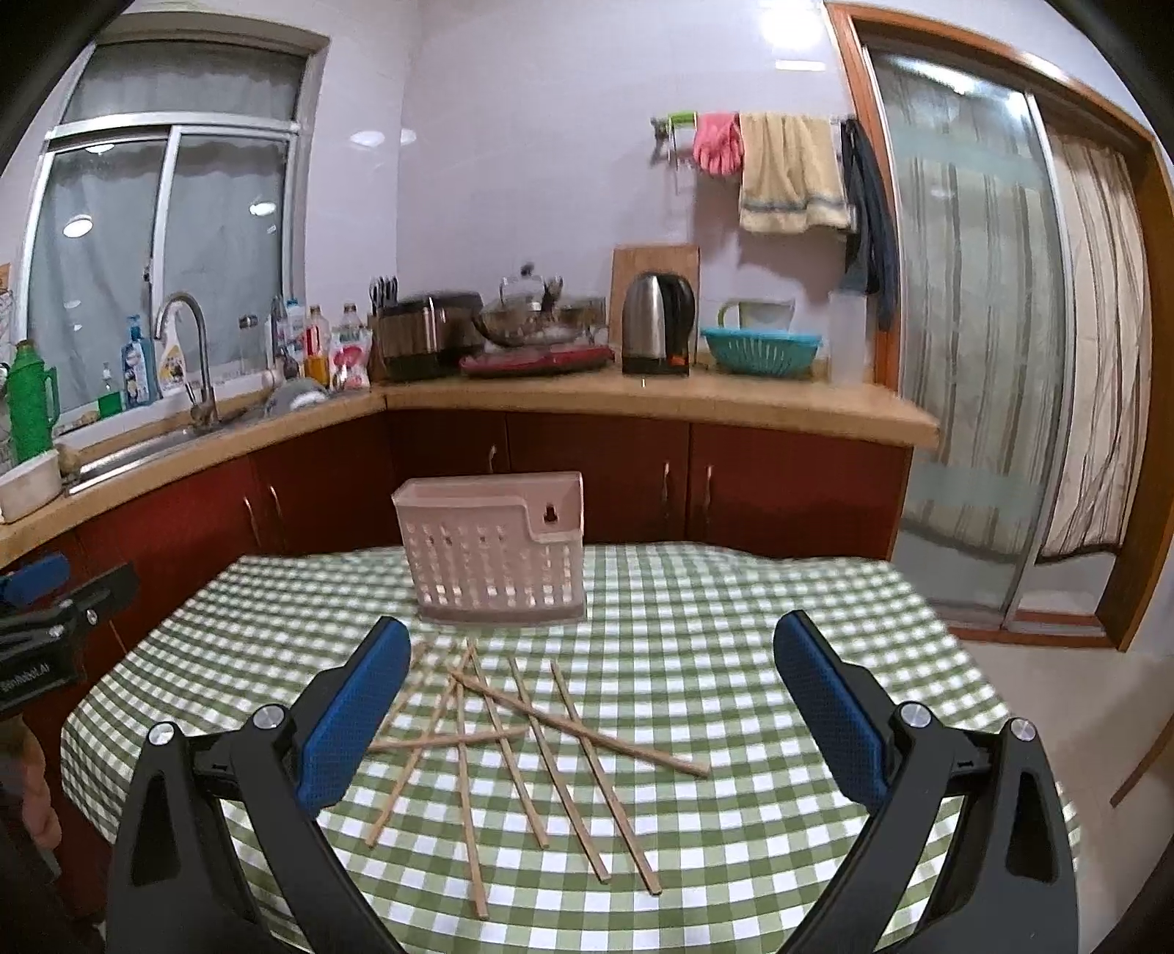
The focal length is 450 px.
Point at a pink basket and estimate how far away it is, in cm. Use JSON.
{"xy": [495, 548], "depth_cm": 42.7}
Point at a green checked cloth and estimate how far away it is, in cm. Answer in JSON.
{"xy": [666, 664], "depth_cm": 40.2}
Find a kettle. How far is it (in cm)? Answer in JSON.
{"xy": [658, 323], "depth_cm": 88.9}
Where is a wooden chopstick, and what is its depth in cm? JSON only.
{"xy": [588, 750], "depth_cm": 30.4}
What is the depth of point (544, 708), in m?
0.353
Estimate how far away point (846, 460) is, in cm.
62.9
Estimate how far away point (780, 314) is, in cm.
91.9
